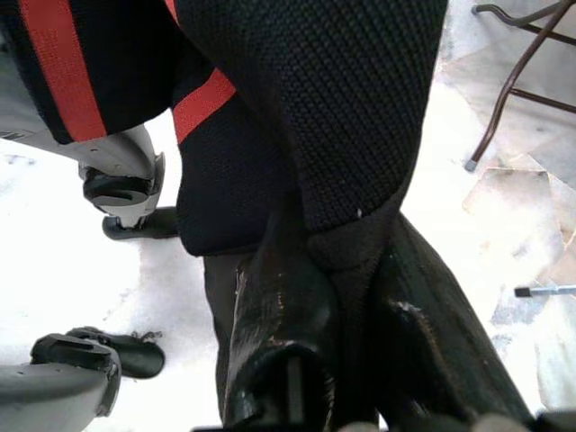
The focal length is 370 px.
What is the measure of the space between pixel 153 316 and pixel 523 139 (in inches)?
42.43

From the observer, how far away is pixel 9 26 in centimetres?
12.4

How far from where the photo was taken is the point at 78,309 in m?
0.696

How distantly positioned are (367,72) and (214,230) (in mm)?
84

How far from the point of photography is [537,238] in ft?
3.115

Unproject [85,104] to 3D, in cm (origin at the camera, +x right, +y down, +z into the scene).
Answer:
(-8.5, -4.4, 14.9)

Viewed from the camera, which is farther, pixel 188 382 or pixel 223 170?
pixel 188 382

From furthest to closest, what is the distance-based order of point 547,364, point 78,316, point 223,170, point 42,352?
1. point 547,364
2. point 78,316
3. point 42,352
4. point 223,170

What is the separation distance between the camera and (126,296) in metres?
0.718

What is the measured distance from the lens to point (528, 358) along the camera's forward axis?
2.799 feet

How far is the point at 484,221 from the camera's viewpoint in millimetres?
930

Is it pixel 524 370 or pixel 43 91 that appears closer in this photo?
pixel 43 91

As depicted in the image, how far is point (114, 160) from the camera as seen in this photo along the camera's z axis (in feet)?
1.286

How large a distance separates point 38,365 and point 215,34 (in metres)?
0.382

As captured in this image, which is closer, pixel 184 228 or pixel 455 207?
pixel 184 228

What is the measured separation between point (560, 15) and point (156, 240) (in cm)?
104.1

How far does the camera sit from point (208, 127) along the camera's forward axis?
113 millimetres

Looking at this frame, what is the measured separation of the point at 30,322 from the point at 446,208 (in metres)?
0.942

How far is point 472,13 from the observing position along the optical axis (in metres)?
1.184

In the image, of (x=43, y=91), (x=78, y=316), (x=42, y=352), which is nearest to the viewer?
(x=43, y=91)

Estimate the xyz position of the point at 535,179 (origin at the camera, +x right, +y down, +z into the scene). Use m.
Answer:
(0.683, -0.091, 1.006)

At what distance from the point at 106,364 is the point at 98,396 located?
0.038m

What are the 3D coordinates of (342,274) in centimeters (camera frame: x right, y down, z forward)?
(0.9, 1.0, 6.0)
